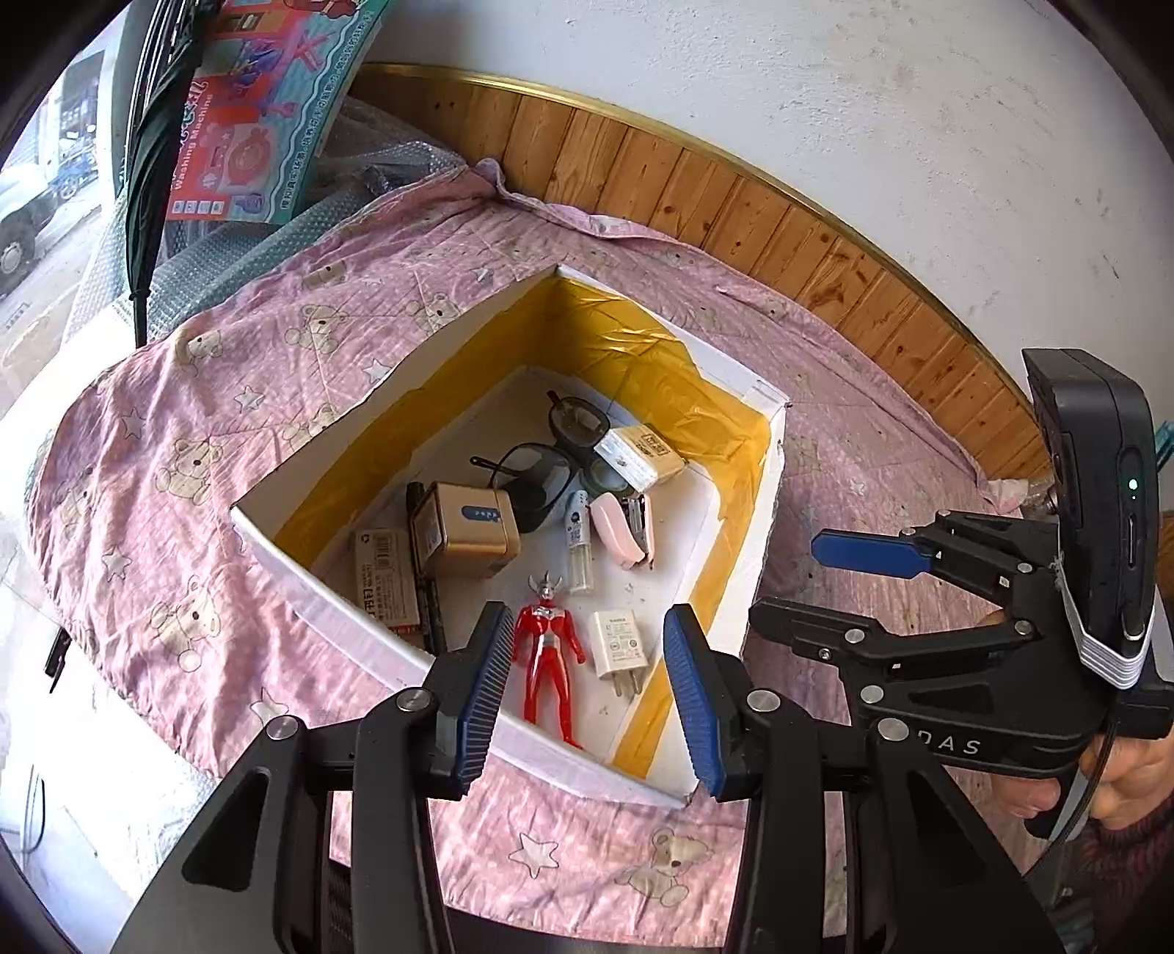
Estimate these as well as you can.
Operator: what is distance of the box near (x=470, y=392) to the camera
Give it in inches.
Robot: 13.3
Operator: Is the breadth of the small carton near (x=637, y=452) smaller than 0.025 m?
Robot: no
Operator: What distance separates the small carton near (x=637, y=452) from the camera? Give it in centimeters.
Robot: 34.4
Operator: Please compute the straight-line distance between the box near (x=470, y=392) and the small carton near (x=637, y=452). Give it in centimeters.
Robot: 13.9
